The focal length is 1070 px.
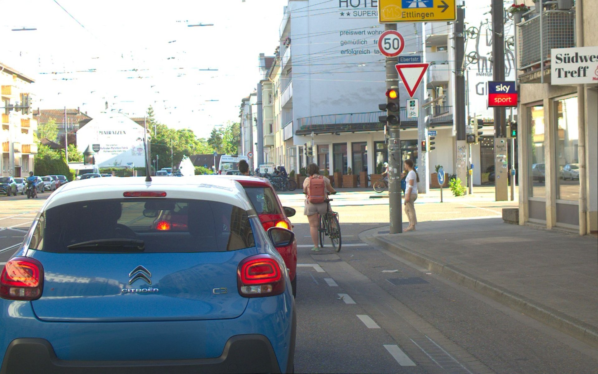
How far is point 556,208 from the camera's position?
2128 centimetres

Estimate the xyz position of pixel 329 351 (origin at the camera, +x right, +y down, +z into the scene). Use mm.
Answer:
(280, 1429, 9156)

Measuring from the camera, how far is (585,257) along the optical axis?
15.4m

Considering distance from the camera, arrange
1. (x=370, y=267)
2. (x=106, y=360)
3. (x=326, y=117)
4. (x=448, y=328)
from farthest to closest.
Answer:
(x=326, y=117)
(x=370, y=267)
(x=448, y=328)
(x=106, y=360)

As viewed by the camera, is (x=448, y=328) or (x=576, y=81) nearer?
(x=448, y=328)

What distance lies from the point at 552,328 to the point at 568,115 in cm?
1161

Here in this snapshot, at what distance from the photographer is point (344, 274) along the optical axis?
16148 millimetres

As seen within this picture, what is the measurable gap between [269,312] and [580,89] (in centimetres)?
1522

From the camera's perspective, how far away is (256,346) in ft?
18.3

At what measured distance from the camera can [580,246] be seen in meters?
17.1

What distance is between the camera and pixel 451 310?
11.6m

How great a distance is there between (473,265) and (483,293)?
229 cm

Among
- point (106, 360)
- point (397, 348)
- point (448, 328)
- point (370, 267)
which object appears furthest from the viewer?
point (370, 267)

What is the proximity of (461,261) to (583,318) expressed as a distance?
233 inches

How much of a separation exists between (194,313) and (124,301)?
0.37m

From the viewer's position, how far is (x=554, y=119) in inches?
835

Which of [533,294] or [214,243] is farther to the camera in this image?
[533,294]

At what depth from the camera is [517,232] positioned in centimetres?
2121

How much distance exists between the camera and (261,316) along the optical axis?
5.66m

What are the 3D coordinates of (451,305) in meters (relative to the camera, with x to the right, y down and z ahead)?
(1.72, 1.36, 11.92)

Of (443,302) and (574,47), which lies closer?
(443,302)

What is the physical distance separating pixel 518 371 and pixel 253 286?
10.6 ft

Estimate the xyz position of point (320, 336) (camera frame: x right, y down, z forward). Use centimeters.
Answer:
(21, 142, 993)
